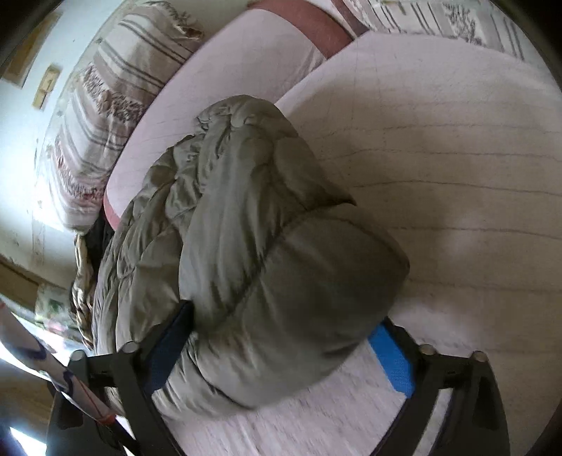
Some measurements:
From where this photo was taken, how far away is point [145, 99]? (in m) 0.37 m
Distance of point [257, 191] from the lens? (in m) 0.09 m
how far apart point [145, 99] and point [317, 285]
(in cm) 58 cm
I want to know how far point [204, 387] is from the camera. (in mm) 89 mm
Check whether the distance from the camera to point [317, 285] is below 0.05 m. no
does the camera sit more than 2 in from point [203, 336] yes
